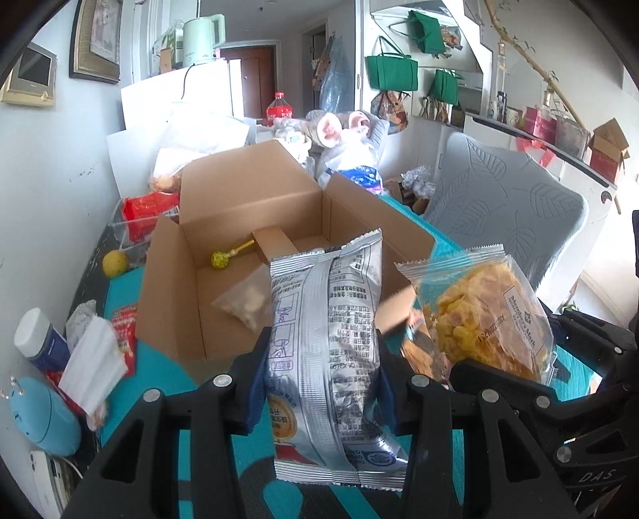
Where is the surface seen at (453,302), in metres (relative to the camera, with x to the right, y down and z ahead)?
(0.065, 0.016, 0.105)

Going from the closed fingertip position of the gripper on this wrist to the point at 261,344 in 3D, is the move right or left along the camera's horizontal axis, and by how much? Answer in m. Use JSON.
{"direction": "left", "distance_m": 0.024}

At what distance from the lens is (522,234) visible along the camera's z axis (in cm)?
42.0

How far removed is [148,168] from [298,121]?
1.343 ft

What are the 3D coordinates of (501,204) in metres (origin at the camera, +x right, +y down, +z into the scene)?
(0.453, -0.163, 0.468)

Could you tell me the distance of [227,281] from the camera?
0.346 meters

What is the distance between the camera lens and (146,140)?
38.4 cm

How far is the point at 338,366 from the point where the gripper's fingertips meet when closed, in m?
0.046

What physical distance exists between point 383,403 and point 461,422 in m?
0.031

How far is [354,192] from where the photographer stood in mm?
323

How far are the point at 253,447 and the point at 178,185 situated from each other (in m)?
0.508

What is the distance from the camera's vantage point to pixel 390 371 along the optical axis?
0.278 feet

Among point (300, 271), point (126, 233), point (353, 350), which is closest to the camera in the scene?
point (353, 350)

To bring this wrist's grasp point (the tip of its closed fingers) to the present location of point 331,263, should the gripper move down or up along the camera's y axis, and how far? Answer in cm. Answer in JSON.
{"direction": "up", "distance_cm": 3.8}

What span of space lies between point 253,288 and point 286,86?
359.4cm

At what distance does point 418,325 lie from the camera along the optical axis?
0.257m

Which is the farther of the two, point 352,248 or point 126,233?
point 126,233

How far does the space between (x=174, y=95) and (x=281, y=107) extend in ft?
1.460

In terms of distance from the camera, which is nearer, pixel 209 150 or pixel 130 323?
pixel 130 323

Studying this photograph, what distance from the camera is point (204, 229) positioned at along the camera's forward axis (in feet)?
1.100

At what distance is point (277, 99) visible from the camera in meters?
0.726

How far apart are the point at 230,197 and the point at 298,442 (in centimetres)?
35.5

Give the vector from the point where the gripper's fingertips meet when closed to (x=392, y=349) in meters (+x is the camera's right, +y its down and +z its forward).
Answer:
(0.085, 0.056, 0.130)

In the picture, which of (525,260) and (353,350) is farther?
(525,260)

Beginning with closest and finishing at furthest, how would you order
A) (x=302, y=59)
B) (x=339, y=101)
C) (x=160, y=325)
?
(x=160, y=325) < (x=339, y=101) < (x=302, y=59)

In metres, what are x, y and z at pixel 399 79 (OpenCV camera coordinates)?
(0.650, -1.530, 1.447)

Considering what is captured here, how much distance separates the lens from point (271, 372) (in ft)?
0.290
